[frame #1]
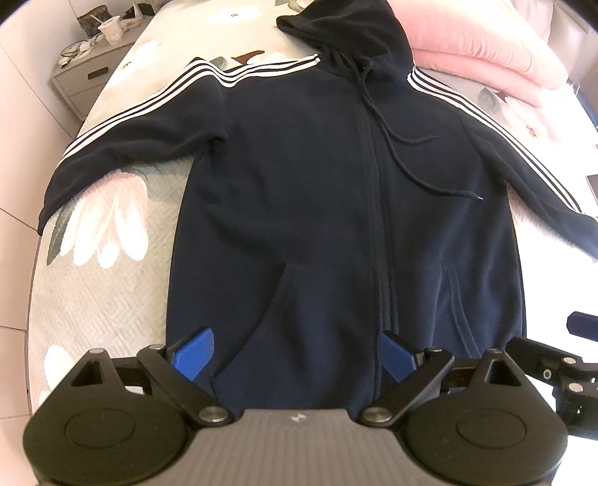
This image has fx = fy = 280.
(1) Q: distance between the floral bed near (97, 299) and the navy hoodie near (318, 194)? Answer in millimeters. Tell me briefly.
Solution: They're about 329 millimeters apart.
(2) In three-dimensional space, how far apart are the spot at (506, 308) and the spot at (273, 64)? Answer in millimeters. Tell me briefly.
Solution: Just about 579 millimeters.
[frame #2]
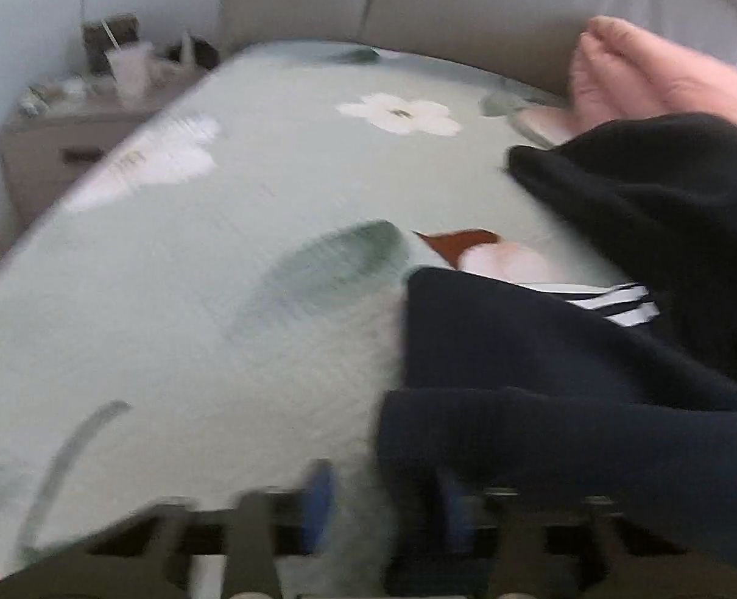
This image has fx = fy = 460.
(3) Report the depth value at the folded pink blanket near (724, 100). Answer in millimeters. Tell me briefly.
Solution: About 321 millimeters from the camera.
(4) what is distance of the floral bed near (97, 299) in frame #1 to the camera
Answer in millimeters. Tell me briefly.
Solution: About 298 millimeters.
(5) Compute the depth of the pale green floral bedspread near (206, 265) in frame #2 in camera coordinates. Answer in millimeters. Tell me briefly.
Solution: I'd say 272 millimeters.
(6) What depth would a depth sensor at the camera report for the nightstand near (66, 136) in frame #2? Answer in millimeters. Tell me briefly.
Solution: Maybe 718 millimeters.
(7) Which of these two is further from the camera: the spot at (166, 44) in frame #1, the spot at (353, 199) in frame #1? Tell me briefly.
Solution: The more distant is the spot at (166, 44) in frame #1.
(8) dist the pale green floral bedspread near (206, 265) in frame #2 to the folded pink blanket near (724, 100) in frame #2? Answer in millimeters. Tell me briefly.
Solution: It comes to 504 millimeters.
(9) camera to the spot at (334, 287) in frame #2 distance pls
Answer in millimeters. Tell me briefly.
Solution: 271 millimeters or so.
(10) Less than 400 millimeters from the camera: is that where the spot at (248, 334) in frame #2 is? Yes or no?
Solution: yes
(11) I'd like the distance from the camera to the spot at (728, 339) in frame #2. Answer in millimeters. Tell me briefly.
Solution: Depth: 251 millimeters.
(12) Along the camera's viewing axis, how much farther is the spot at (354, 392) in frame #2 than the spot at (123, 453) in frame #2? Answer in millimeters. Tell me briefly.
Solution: Close to 44 millimeters.
